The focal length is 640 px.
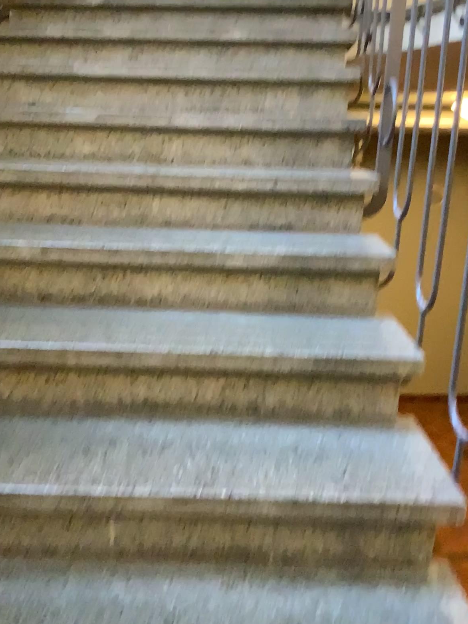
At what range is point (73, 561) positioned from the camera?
1230mm

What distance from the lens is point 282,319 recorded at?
63.9 inches

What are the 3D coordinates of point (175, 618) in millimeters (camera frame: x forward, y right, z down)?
(1084, -100, 521)

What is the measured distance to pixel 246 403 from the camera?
143 centimetres

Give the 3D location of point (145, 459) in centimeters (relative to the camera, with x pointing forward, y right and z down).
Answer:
(127, -18, 29)

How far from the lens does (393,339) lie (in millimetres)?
1555

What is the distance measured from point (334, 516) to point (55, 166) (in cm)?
154

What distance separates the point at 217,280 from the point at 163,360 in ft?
1.02

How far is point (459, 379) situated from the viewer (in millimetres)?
1195

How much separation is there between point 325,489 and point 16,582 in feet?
1.95

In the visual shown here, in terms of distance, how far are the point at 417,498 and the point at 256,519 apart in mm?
294

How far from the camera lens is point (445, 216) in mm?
1482

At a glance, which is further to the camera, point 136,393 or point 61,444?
point 136,393

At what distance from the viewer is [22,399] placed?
143cm

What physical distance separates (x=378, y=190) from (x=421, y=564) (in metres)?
0.97

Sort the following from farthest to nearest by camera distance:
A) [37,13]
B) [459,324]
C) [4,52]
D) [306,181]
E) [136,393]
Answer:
[37,13]
[4,52]
[306,181]
[136,393]
[459,324]

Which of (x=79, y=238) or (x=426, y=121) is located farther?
(x=79, y=238)

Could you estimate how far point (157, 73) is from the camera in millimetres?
2526

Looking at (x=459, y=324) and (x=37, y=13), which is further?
(x=37, y=13)

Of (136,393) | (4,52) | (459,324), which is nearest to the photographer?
(459,324)

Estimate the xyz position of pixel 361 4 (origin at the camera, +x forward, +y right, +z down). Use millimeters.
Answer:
(2157, 430, -1042)

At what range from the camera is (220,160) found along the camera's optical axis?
7.15ft

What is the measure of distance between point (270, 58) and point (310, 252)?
1183 mm
